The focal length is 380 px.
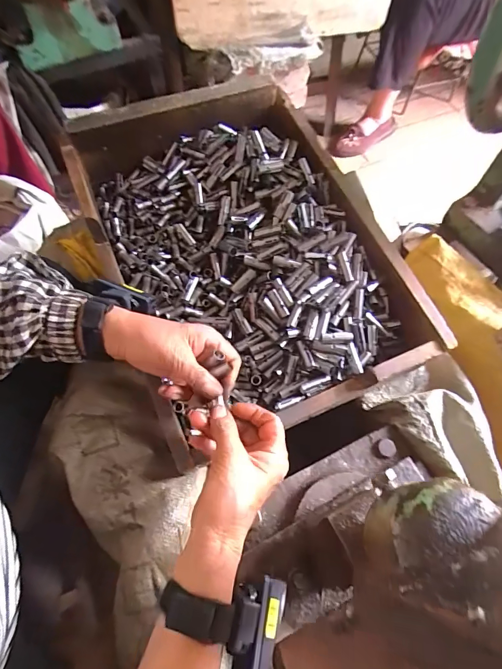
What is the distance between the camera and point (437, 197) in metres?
1.304

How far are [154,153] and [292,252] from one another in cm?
28.2

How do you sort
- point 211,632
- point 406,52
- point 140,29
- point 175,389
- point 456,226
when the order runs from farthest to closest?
1. point 406,52
2. point 140,29
3. point 456,226
4. point 175,389
5. point 211,632

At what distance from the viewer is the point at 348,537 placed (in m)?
0.317

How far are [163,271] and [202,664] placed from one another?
0.410 metres

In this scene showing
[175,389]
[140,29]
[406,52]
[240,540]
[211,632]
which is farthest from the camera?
[406,52]

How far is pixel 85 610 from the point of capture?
682 mm

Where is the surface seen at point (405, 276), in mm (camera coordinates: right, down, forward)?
(186, -70, 455)

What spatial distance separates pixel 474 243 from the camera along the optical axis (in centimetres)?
61.6

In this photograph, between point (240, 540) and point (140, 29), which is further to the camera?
point (140, 29)

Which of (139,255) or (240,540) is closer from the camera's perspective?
(240,540)

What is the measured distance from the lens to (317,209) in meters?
0.500

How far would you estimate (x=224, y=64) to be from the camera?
0.877 m

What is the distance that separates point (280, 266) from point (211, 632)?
0.369m

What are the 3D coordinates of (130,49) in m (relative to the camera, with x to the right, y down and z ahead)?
(-0.279, -0.658, 0.871)

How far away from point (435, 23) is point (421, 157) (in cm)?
35.4

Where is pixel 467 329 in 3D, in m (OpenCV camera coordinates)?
(0.334, -0.008, 0.583)

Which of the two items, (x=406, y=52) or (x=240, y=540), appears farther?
(x=406, y=52)

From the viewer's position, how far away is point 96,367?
0.483 meters

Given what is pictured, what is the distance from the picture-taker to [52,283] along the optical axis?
0.405m

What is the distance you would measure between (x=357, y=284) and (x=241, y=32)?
85.6cm

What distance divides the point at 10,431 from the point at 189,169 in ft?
1.723

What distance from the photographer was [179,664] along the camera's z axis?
0.851 ft
